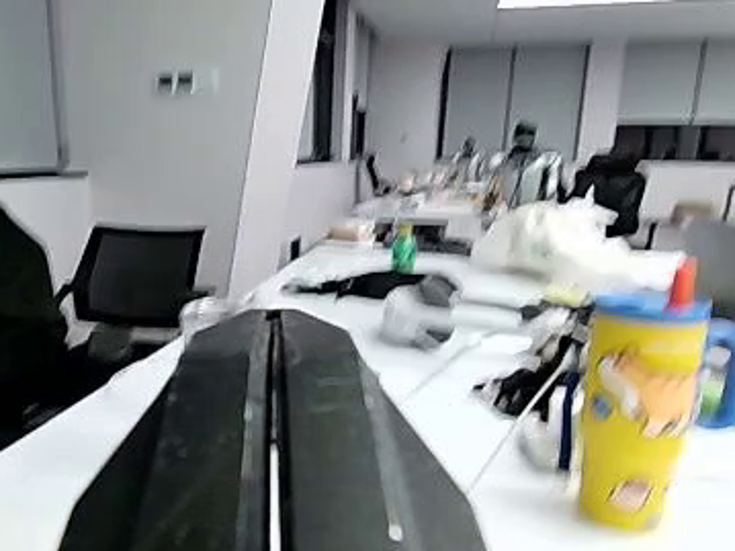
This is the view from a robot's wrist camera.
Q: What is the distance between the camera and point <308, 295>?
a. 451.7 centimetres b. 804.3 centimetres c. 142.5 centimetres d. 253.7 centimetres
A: c.
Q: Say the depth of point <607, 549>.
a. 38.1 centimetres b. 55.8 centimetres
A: b.
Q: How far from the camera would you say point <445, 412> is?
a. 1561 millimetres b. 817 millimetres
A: b.
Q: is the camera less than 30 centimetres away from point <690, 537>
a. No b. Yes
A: a.
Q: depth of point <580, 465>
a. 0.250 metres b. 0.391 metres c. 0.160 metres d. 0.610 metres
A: d.
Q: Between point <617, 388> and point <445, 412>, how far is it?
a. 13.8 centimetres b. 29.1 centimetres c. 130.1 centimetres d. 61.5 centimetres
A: b.
